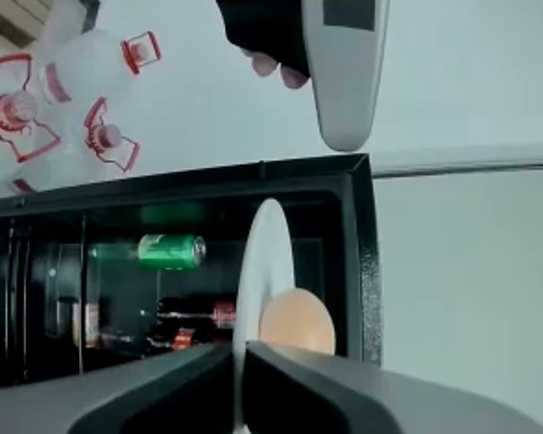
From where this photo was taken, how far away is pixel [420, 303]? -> The camera is 88.4 centimeters from pixel [420, 303].
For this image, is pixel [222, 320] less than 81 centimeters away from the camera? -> Yes
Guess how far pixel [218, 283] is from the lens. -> Looks like 58.4 centimeters.
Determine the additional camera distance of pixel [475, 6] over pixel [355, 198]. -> 47.6 centimeters farther.
